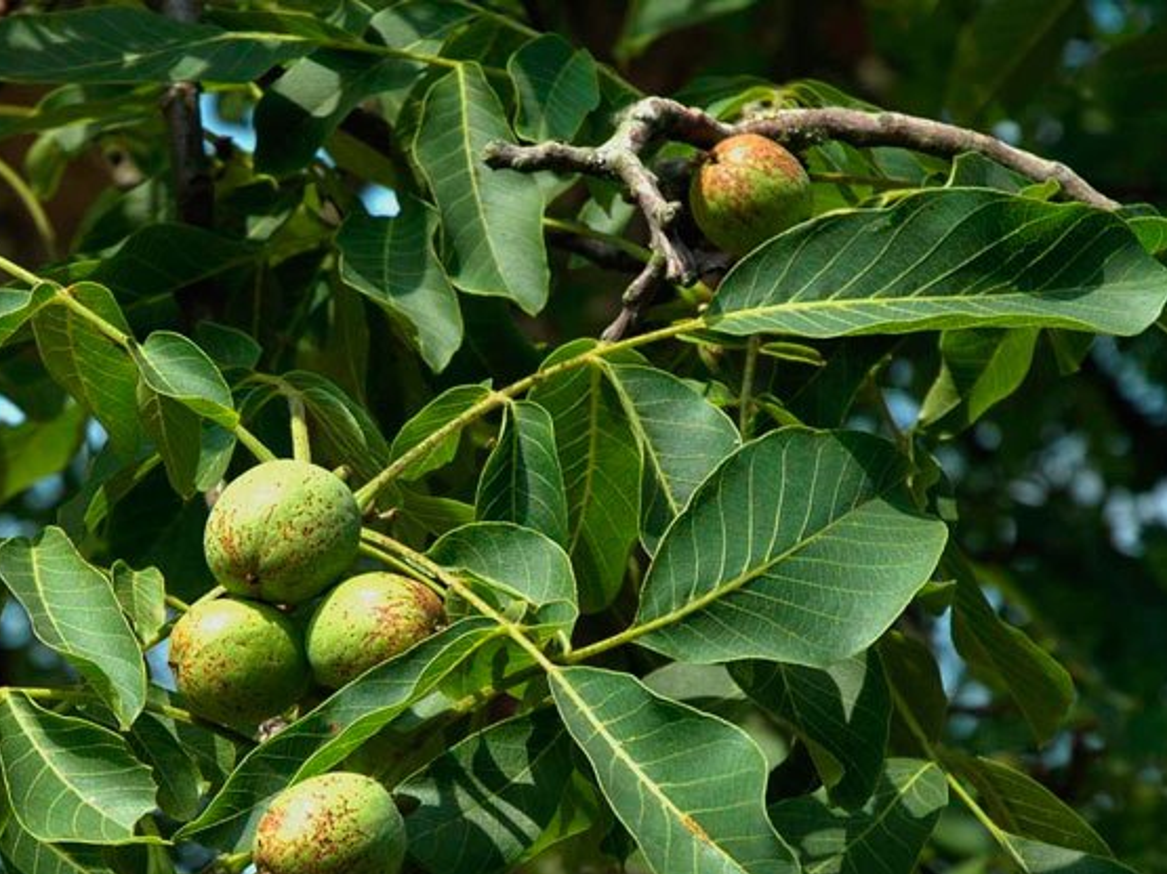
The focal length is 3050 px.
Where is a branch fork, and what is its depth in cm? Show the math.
Location: (774, 127)
Opposite edges: (484, 164), (1115, 202)
Size in pixels = sqrt((1115 - 484)^2 + (202 - 164)^2) = 632 px
True size: about 20.6 cm
Depth = focal length * true size / size in pixels = 3050 * 20.6 / 632 = 99.4 cm
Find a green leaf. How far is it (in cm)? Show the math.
Location: (947, 269)
Opposite edges: (720, 286), (1161, 265)
Size in pixels = sqrt((1161 - 720)^2 + (286 - 265)^2) = 441 px
True size: about 13.0 cm
Depth = focal length * true size / size in pixels = 3050 * 13.0 / 441 = 89.9 cm
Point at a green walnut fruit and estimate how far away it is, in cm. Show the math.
Location: (282, 532)
Opposite edges: (205, 557), (358, 507)
Size in pixels = sqrt((358 - 205)^2 + (557 - 507)^2) = 161 px
True size: about 4.7 cm
Depth = focal length * true size / size in pixels = 3050 * 4.7 / 161 = 89.0 cm
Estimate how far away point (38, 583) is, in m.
0.903
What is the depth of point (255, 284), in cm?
117.2
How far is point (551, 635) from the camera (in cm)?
88.3
